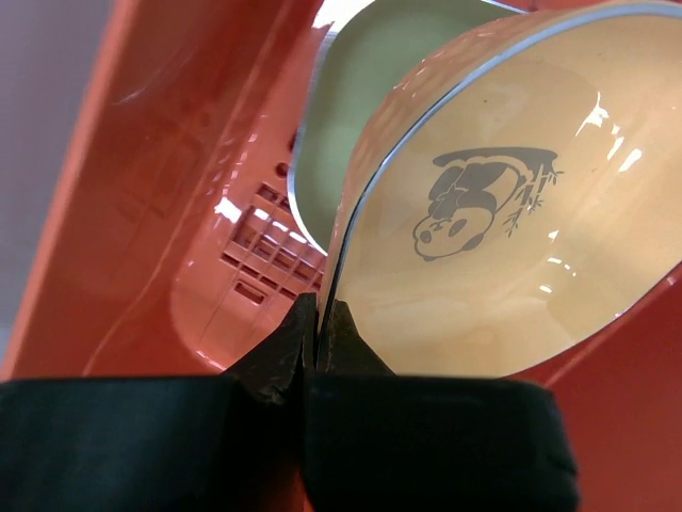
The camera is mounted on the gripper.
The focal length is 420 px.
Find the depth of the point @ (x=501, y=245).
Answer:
around 0.179 meters
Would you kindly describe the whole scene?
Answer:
The view looks down into a shiny reddish-orange plastic container with slots in its base. A dark gripper at the bottom of the view pinches the edge of a cream-coloured dish decorated with a grey panda and bamboo. Behind the dish is a pale green item with a rounded corner, and a plain greyish surface is visible at the upper left.
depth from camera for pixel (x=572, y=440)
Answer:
around 0.232 meters
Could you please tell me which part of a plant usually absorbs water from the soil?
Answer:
The roots
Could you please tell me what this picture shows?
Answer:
A dark two-fingered gripper is holding the rim of a glossy cream-coloured dish with a panda design, above a reddish-orange plastic container that also holds a pale green item.
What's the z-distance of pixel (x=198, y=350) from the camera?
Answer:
around 0.332 meters
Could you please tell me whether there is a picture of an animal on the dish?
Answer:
Yes, there is.
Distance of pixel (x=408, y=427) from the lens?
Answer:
around 0.032 meters
